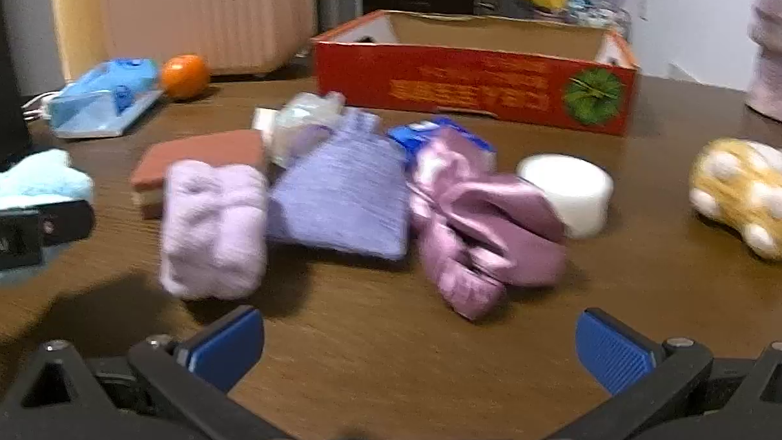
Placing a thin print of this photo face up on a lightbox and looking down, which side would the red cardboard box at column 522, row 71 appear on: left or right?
right
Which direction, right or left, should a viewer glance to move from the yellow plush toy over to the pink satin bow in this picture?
left
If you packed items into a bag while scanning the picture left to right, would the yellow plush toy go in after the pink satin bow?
yes
